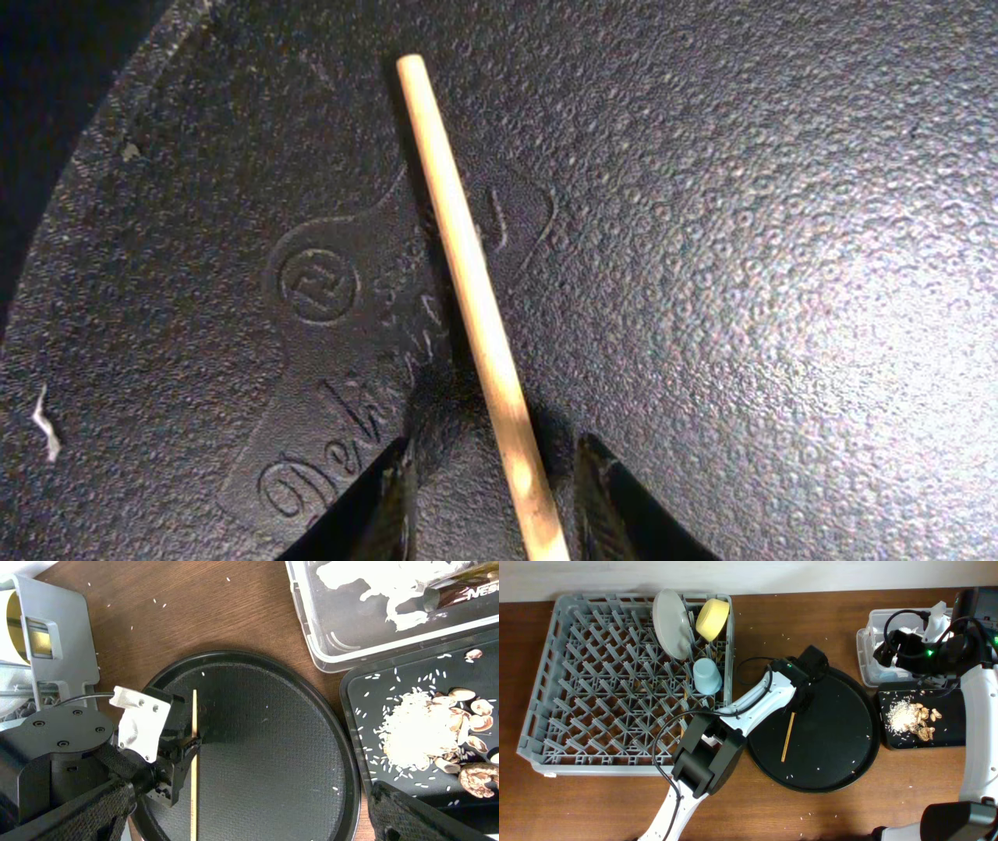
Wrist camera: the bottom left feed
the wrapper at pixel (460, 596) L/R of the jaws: right
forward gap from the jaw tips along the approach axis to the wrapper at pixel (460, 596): 194 mm
